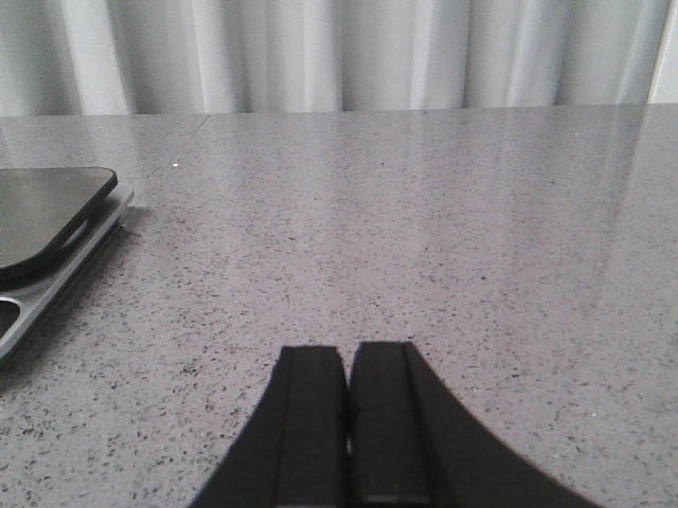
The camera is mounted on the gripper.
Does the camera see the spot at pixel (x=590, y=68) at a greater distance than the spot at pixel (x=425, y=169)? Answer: Yes
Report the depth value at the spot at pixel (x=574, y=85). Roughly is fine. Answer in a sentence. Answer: The depth is 689 mm.
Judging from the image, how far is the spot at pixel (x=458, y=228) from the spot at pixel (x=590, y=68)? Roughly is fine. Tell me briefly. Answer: About 452 mm.
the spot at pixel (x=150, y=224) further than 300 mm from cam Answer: Yes
